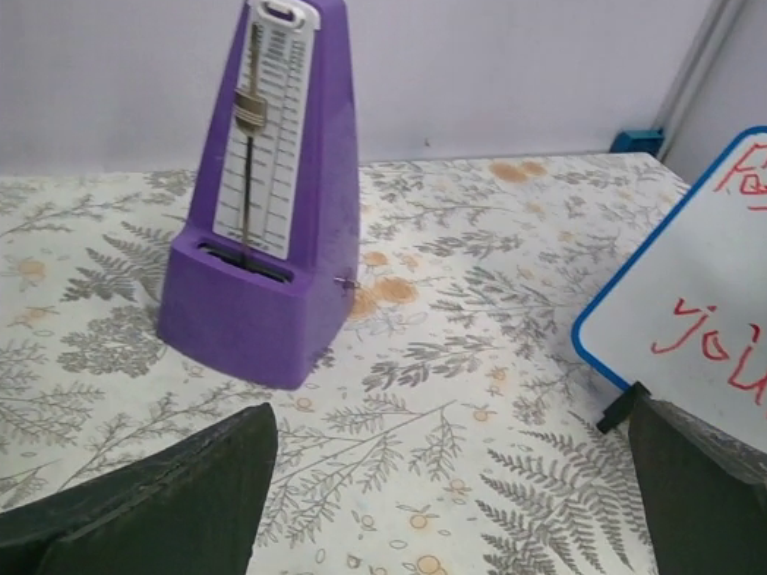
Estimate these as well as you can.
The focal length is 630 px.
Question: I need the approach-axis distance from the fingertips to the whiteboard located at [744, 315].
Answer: 19.1 cm

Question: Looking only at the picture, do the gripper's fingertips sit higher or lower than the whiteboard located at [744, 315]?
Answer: lower

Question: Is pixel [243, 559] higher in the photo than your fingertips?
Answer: no

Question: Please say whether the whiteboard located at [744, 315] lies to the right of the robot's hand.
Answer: yes

